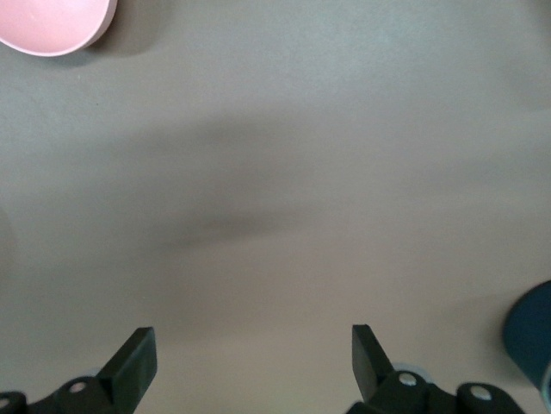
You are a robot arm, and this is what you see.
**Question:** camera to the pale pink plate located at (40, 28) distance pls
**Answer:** 31.6 cm

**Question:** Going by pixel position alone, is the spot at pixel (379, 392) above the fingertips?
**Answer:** no

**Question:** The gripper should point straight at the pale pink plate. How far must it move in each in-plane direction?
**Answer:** 21.4 cm left; 21.3 cm up

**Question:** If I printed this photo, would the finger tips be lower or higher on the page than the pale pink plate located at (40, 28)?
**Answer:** lower

